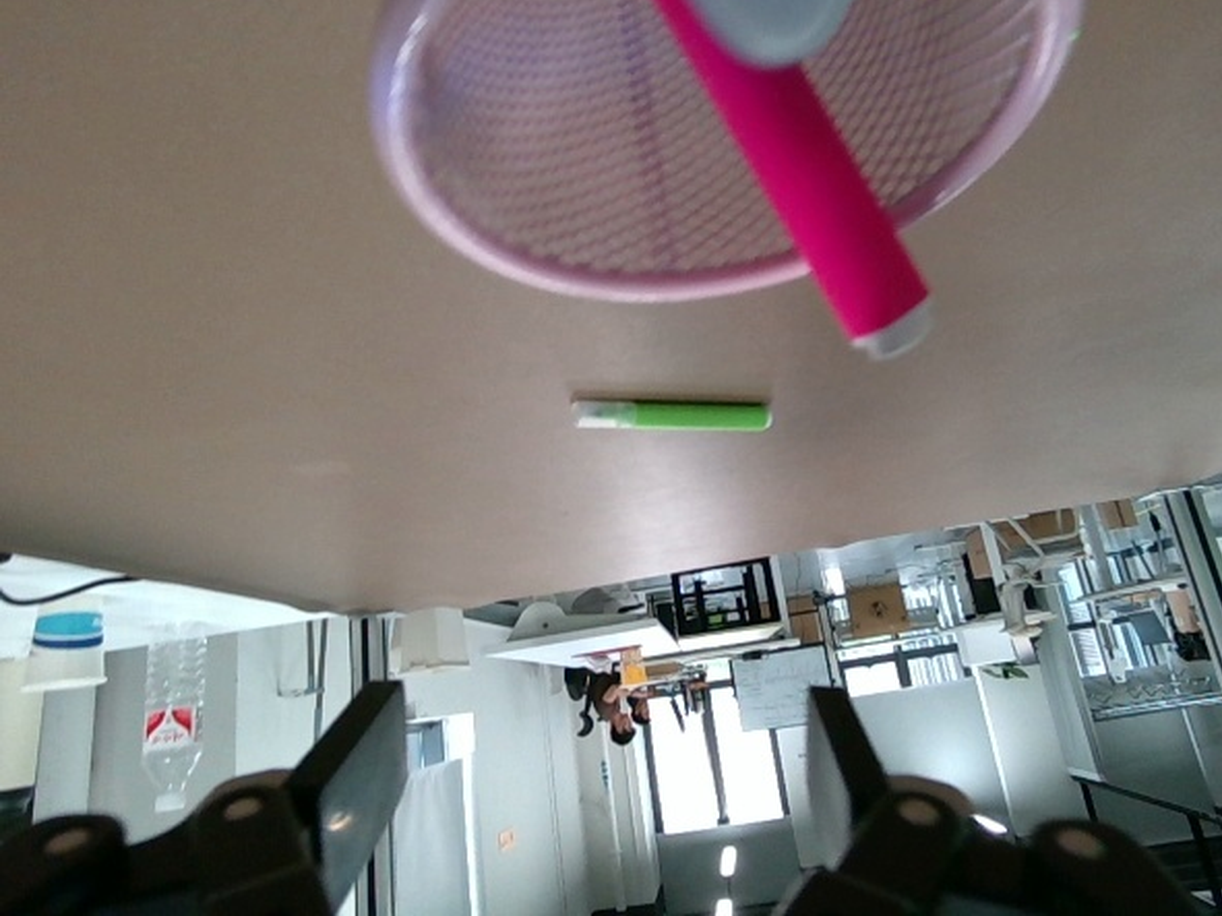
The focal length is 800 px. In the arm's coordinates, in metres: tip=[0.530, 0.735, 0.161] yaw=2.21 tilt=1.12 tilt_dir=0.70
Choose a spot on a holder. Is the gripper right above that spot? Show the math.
Holder: at (538, 149)
Going straight down, the gripper lands at: (544, 74)
Gap right in the image ≈ 0.003 m
Gap up in the image ≈ 0.064 m (as if seen from straight overhead; perspective puts the point's pixel below the landing spot)
Image right, in the arm's axes = (cos(yaw), sin(yaw)) = (cos(2.21), sin(2.21)) = (-0.597, 0.803)
Image up, in the arm's axes = (-sin(yaw), cos(yaw)) = (-0.803, -0.597)
Move = gap right × image right + gap up × image up = 0.003 × (-0.597, 0.803) + 0.064 × (-0.803, -0.597) = (-0.053, -0.036) m
Target = tip + move = (0.530, 0.735) + (-0.053, -0.036) = (0.477, 0.699) m
Length of the move = √((-0.053)² + (-0.036)²) = 0.064 m
Lined up (within 0.02 m)? 0.064 ≥ 0.02, so no
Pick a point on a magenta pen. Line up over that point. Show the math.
Magenta pen: at (797, 162)
Going straight down, the gripper lands at: (544, 74)
Gap right in the image ≈ 0.040 m
Gap up in the image ≈ 0.076 m (as if seen from straight overhead; perspective puts the point's pixel below the landing spot)
Image right, in the arm's axes = (cos(yaw), sin(yaw)) = (cos(2.21), sin(2.21)) = (-0.597, 0.803)
Image up, in the arm's axes = (-sin(yaw), cos(yaw)) = (-0.803, -0.597)
Move = gap right × image right + gap up × image up = 0.040 × (-0.597, 0.803) + 0.076 × (-0.803, -0.597) = (-0.085, -0.013) m
Target = tip + move = (0.530, 0.735) + (-0.085, -0.013) = (0.445, 0.722) m
Length of the move = √((-0.085)² + (-0.013)²) = 0.086 m
Lined up already (within 0.02 m)? 0.086 ≥ 0.02, so no
